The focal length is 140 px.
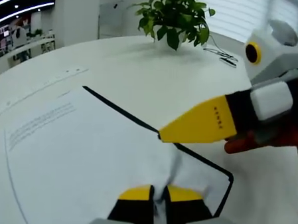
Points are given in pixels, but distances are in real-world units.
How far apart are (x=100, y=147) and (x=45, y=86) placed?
0.895ft

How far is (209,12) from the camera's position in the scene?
556 millimetres

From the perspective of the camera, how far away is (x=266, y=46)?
0.302 feet

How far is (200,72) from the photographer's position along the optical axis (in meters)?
0.43

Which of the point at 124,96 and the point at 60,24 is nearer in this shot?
the point at 124,96

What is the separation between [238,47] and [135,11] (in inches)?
81.26

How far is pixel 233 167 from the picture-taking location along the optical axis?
0.15 metres

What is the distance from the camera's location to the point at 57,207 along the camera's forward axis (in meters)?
0.09

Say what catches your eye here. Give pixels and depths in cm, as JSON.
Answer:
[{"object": "page", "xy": [77, 155], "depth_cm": 13.8}]

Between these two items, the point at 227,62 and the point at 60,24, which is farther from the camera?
the point at 60,24

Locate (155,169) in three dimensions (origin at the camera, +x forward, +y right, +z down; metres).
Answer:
(0.129, 0.006, 0.057)

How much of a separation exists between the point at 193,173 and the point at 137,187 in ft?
0.20

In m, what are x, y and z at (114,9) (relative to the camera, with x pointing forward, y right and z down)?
(2.422, -0.803, -2.289)

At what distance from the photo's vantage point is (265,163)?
0.488 feet

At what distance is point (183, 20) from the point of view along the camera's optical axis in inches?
17.85

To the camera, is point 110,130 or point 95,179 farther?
point 110,130

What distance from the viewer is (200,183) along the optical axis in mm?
118

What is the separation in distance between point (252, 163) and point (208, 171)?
0.286 feet
